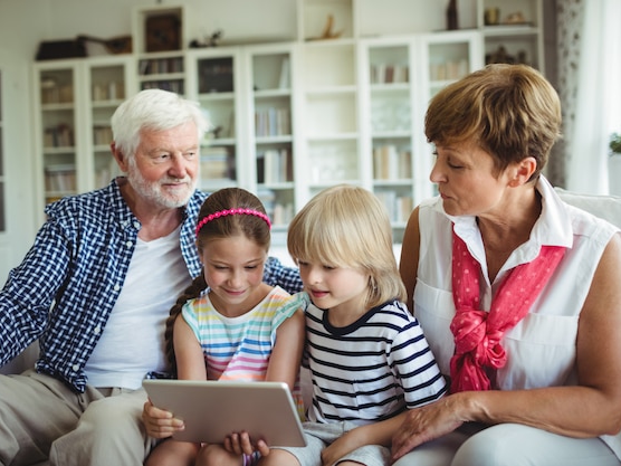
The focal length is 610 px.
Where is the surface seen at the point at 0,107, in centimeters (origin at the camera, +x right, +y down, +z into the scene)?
(-263, -106, 513)

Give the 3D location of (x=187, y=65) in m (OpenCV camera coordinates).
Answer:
(-1.05, -1.43, 5.19)

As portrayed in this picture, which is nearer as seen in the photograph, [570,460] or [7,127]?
[570,460]

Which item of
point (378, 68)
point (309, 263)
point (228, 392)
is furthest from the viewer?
point (378, 68)

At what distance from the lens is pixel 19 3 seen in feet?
17.6

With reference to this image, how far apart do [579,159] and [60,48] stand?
4437mm

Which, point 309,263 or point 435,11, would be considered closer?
point 309,263

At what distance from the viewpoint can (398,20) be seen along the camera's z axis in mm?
5232

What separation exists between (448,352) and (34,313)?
105cm

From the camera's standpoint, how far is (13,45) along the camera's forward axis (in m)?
5.28

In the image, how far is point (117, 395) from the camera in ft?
5.20

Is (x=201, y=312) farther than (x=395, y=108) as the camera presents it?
No

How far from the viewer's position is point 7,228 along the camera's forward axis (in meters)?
5.19

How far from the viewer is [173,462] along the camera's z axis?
4.37 ft

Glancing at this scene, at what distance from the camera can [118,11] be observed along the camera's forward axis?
5.57 meters

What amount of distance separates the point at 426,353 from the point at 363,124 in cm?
392

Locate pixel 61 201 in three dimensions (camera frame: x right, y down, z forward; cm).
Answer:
(-72, -9, 176)

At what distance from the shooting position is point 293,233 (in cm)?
131

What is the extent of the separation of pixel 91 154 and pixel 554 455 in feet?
16.6

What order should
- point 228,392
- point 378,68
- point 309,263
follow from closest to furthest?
point 228,392
point 309,263
point 378,68

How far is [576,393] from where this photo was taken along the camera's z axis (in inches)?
45.2

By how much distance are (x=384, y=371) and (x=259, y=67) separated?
4.38 meters

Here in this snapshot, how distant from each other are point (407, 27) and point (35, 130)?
11.2ft
